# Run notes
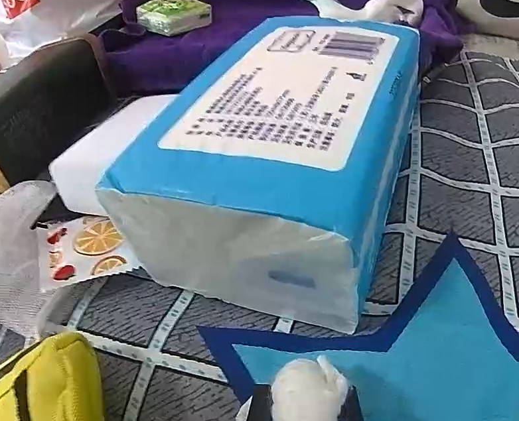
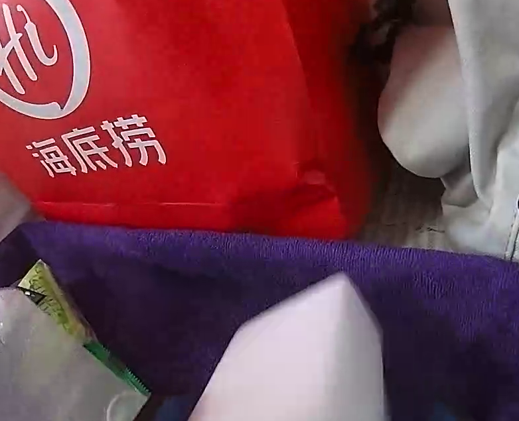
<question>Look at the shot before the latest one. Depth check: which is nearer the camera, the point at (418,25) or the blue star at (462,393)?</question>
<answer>The blue star at (462,393)</answer>
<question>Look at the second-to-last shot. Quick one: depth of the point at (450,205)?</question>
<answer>About 0.172 m</answer>
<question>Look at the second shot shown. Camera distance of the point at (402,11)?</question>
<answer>About 0.169 m</answer>
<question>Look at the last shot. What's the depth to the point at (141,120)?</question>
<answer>About 0.160 m</answer>
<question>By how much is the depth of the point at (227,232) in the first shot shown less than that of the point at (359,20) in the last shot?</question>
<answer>0.052 m</answer>
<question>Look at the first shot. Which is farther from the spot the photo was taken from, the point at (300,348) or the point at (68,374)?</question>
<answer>The point at (300,348)</answer>
